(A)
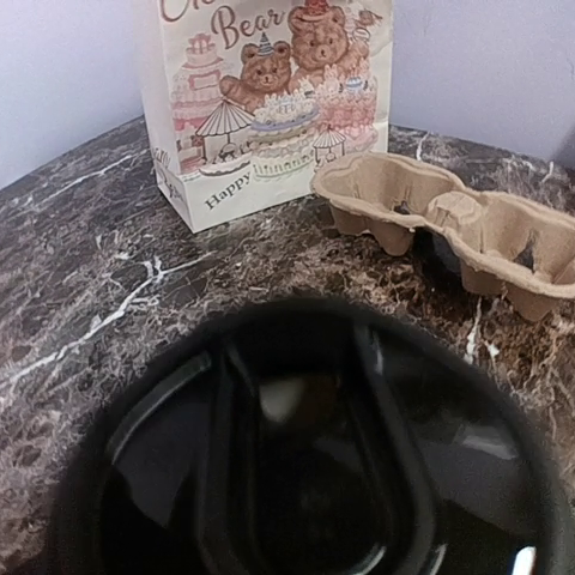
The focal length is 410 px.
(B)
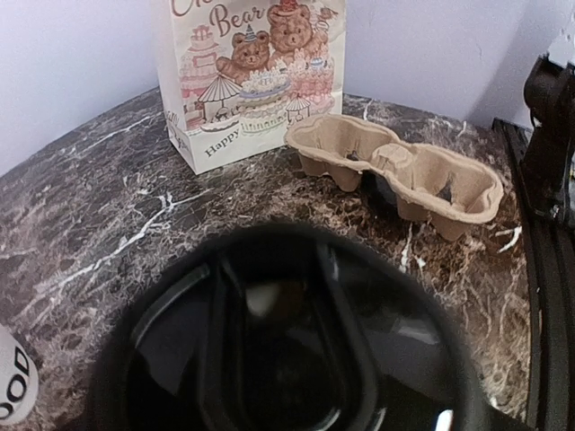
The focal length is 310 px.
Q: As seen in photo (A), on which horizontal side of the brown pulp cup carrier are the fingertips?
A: Left.
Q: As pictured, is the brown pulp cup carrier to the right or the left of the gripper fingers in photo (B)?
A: Right.
